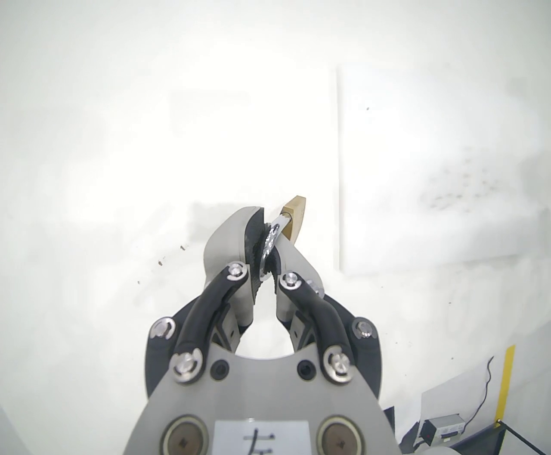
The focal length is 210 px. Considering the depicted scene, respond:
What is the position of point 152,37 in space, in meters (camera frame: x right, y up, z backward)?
(-0.092, 0.152, -0.153)

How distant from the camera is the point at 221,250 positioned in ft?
0.337

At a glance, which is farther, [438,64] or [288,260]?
[438,64]

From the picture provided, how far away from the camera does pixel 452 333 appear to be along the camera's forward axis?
0.248 m

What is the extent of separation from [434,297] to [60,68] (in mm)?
426

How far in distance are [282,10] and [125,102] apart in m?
0.154

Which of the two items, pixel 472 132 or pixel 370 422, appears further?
pixel 472 132

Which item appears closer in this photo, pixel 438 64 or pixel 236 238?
pixel 236 238

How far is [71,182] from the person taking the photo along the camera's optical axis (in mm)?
158

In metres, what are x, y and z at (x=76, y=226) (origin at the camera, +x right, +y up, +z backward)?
(-0.157, 0.000, -0.163)

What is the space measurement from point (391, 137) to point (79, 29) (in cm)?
28.5

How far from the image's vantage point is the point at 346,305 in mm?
214

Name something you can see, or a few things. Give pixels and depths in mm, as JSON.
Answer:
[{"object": "steel shackle", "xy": [276, 228], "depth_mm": 117}, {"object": "white sticker", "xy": [262, 437], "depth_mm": 46}]

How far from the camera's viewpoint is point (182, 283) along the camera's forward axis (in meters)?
0.184

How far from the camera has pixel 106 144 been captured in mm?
158

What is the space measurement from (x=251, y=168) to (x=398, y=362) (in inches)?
11.10

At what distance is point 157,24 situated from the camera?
15.2 centimetres

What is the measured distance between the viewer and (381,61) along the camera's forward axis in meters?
0.186
